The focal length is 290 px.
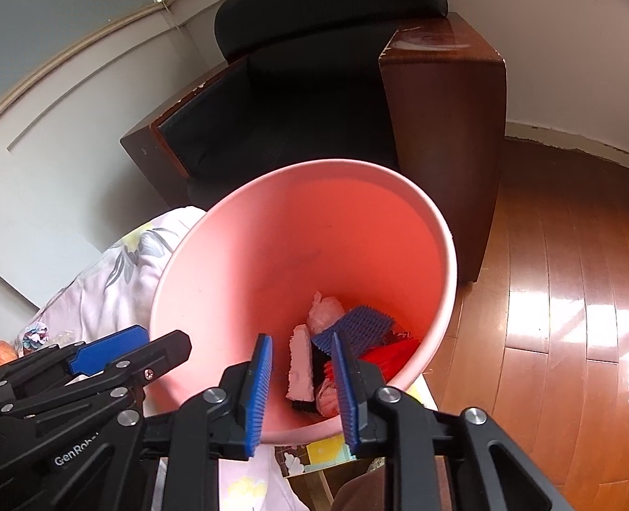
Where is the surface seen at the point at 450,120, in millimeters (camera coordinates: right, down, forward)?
(198, -196, 356)

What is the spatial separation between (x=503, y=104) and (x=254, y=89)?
82.8 centimetres

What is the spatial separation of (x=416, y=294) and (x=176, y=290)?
0.214 m

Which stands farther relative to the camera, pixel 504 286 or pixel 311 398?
pixel 504 286

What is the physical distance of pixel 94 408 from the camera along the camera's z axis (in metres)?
0.063

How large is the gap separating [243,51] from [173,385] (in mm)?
1069

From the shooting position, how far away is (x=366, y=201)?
9.61 inches

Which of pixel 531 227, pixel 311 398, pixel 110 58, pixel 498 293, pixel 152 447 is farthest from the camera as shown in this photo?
pixel 110 58

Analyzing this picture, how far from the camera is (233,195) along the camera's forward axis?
0.259 m

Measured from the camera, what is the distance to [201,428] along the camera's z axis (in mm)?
61

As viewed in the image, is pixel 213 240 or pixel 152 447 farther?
pixel 213 240

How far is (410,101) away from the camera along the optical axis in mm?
357

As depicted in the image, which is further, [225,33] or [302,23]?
[225,33]

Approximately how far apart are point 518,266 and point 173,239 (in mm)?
781

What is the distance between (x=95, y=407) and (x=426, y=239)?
20.0cm

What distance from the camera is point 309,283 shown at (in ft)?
1.176

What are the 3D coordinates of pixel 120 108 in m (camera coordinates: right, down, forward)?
(-0.783, -0.617, 0.884)

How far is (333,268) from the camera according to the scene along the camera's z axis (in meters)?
0.341

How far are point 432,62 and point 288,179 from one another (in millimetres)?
259

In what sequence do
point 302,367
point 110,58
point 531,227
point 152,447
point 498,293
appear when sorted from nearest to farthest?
point 152,447 → point 302,367 → point 498,293 → point 531,227 → point 110,58

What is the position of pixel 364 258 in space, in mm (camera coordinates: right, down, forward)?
(53, 3, 309)

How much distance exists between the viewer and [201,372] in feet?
0.687

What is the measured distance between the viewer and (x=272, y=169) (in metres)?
0.586
